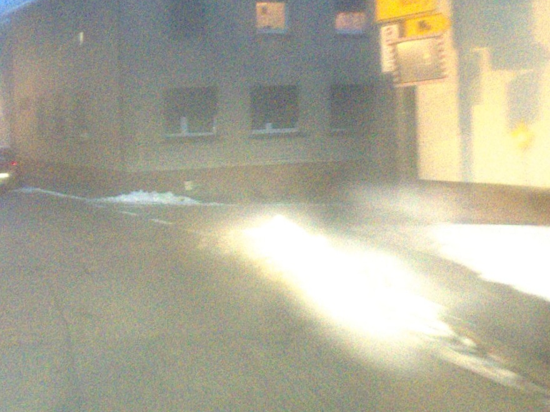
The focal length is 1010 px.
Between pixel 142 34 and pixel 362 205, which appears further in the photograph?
pixel 362 205

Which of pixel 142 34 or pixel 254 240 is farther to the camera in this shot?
pixel 142 34

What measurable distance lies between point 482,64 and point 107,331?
945 cm

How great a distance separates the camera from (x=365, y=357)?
7.55 metres

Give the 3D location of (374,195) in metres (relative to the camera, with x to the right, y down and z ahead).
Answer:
(3.26, -0.34, 33.47)

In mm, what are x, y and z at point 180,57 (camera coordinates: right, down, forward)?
(-2847, -4299, 30258)

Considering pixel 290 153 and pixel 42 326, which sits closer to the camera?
pixel 42 326

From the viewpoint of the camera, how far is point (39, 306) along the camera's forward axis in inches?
398

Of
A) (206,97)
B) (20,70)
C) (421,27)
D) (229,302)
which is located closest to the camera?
(229,302)

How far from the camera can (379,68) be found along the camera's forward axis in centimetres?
1627

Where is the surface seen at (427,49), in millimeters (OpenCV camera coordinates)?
(2298, -2267, 15243)

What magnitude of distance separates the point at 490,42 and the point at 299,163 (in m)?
16.4

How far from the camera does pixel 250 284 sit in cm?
1171

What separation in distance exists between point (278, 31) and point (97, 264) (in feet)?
63.4

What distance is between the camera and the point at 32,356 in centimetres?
764

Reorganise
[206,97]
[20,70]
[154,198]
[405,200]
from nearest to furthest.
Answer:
[405,200]
[154,198]
[206,97]
[20,70]

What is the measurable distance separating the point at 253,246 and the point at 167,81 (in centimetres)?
1693

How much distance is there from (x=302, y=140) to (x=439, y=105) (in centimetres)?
1517

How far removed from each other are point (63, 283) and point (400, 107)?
651 cm

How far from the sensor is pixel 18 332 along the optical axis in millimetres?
8796

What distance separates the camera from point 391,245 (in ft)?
45.1

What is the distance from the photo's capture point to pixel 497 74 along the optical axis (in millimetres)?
15953

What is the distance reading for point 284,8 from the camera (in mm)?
31996
